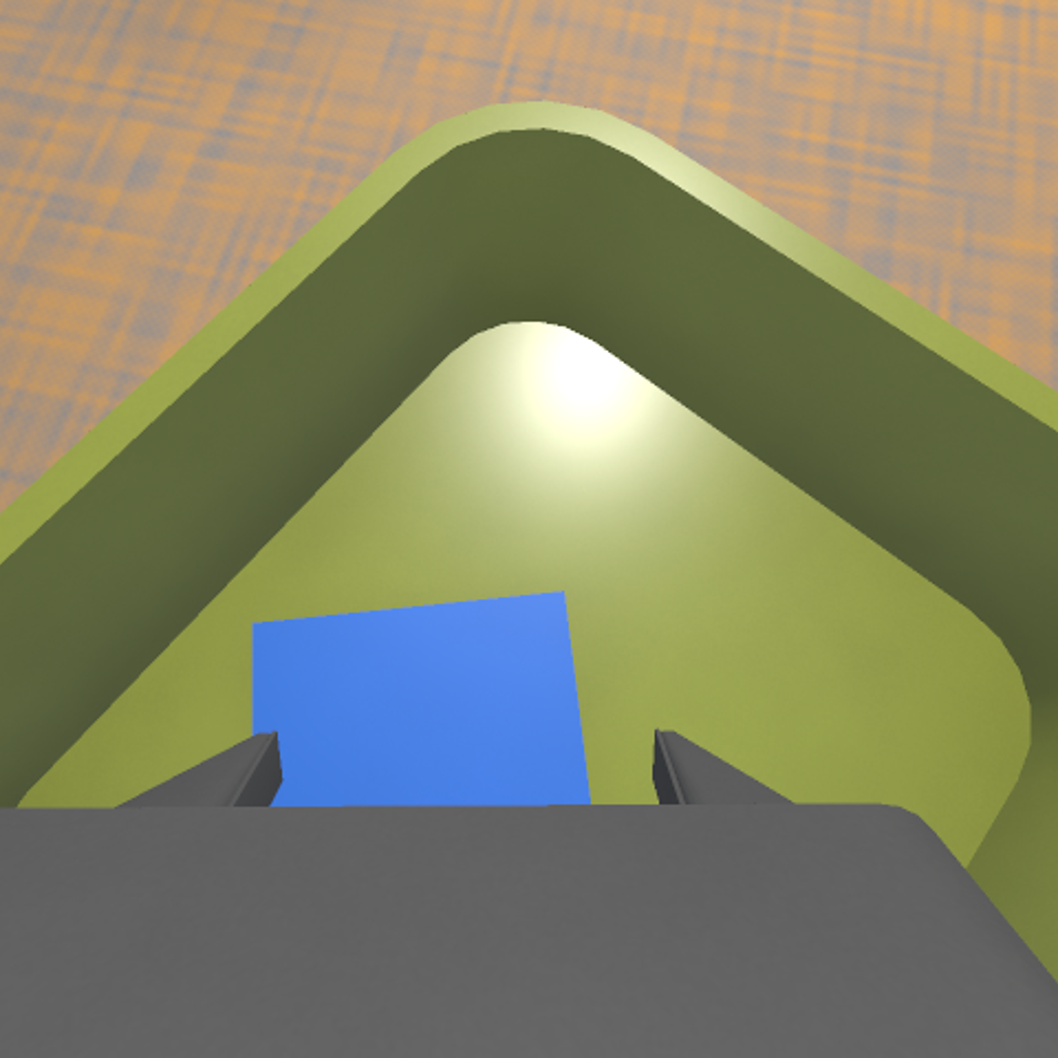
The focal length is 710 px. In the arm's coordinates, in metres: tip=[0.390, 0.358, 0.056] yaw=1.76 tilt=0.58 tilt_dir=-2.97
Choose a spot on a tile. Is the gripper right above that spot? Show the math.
Tile: at (424, 706)
Spot straight below the gripper: (474, 752)
Offset right in the image ≈ -0.011 m
Offset up in the image ≈ 0.010 m
Image right, in the arm's axes = (cos(yaw), sin(yaw)) = (cos(1.76), sin(1.76)) = (-0.188, 0.982)
Image up, in the arm's axes = (-sin(yaw), cos(yaw)) = (-0.982, -0.188)
Move = offset right × image right + offset up × image up = -0.011 × (-0.188, 0.982) + 0.010 × (-0.982, -0.188) = (-0.008, -0.013) m
New position = tip + move = (0.390, 0.358) + (-0.008, -0.013) = (0.382, 0.345) m
Length of the move = √((-0.008)² + (-0.013)²) = 0.015 m
Lined up (within 0.02 m)? 0.015 < 0.02, so yes
